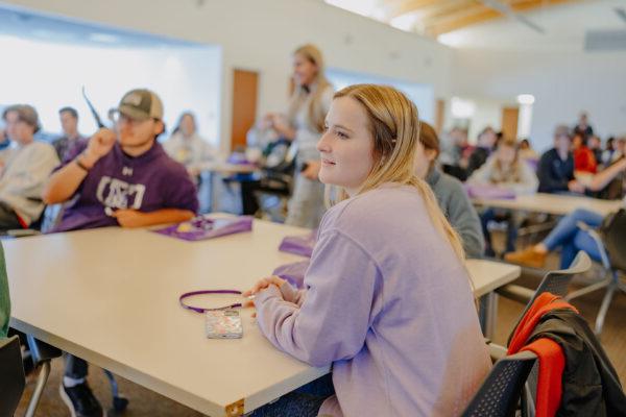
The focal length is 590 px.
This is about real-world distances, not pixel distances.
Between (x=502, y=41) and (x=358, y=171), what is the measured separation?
572 inches

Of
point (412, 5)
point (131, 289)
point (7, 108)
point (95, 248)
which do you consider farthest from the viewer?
point (412, 5)

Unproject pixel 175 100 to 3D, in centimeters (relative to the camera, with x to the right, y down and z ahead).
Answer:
(-222, -174, 960)

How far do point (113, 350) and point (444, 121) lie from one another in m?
14.2

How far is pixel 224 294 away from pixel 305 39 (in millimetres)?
9020

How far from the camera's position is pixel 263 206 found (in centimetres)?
694

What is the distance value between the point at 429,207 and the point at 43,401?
190 centimetres

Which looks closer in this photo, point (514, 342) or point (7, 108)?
point (514, 342)

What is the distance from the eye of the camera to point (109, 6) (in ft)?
23.7

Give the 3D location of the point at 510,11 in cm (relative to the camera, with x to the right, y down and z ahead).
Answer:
(421, -419, 1266)

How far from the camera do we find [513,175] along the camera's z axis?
17.5 ft

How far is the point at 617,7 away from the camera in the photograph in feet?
41.1

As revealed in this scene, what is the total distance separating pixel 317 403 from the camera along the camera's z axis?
128cm

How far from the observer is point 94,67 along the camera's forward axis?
383 inches

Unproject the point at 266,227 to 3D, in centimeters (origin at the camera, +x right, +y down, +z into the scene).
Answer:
(-20, 8, 259)

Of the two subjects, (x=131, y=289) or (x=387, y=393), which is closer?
(x=387, y=393)

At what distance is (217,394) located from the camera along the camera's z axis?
40.8 inches

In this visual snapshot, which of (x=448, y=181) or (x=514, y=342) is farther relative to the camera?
(x=448, y=181)

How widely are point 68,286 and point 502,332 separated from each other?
2565 mm

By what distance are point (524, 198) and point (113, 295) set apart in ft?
12.6

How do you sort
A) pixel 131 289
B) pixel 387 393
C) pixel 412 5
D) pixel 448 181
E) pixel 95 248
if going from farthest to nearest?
1. pixel 412 5
2. pixel 448 181
3. pixel 95 248
4. pixel 131 289
5. pixel 387 393

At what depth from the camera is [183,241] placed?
225 centimetres

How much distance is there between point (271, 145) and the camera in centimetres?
714
